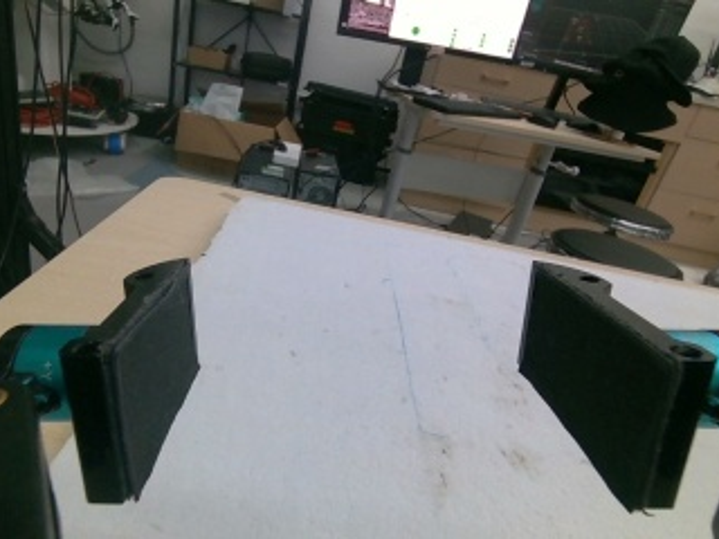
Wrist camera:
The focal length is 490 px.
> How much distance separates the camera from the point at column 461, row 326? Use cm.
The point at column 461, row 326 sits about 34.5 centimeters away.
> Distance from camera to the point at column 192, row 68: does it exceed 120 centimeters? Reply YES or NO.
YES.
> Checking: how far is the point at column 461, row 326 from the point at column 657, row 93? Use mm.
It's about 1582 millimeters.
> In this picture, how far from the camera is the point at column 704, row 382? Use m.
0.073 meters from the camera.
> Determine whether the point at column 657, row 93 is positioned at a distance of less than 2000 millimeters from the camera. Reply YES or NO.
YES.
